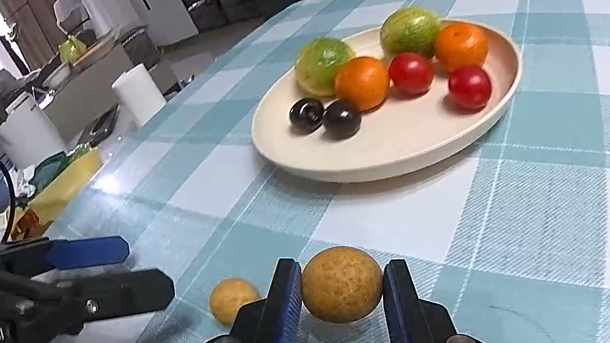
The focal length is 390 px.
Measured across, the orange at (x=362, y=79) comes to 3.8cm.
The distance between the lens and the cream plate at (x=404, y=136) is 24.5cm.
The segment joining the orange at (x=362, y=79) and the paper towel roll at (x=139, y=96) has a length of 52.9cm.
